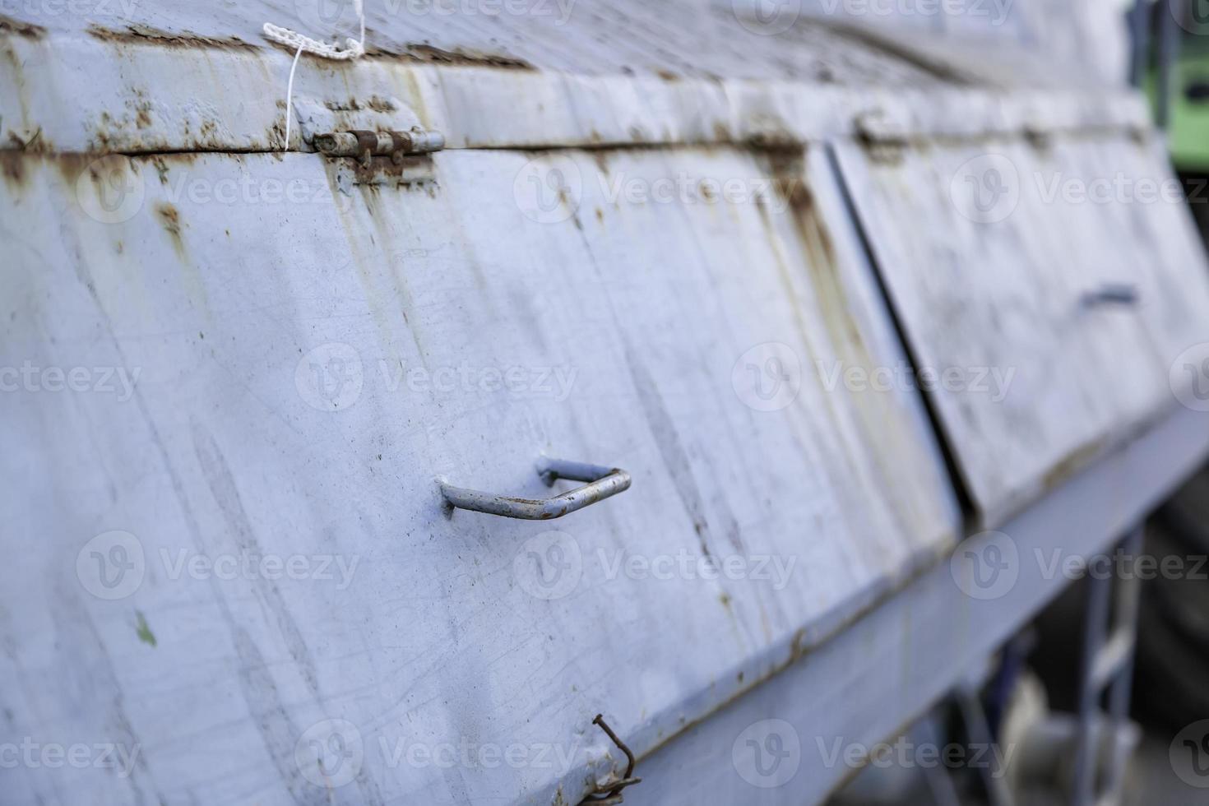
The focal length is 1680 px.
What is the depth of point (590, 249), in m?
1.062
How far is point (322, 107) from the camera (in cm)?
92.5
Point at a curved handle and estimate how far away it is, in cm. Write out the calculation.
Location: (544, 507)
Edge pixels: (450, 504), (629, 480)
Size in the image = √((629 − 450)² + (504 − 480)²) = 181 px
True size ≈ 9.7 cm
Depth = focal length × true size / size in the image = 1680 × 9.7 / 181 = 90.0 cm
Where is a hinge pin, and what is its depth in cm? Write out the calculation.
Location: (378, 144)
Edge pixels: (314, 145), (444, 143)
Size in the image = √((444 − 314)² + (145 − 143)²) = 130 px
True size ≈ 7.2 cm
Depth = focal length × true size / size in the image = 1680 × 7.2 / 130 = 93.0 cm
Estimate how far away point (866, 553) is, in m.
1.171
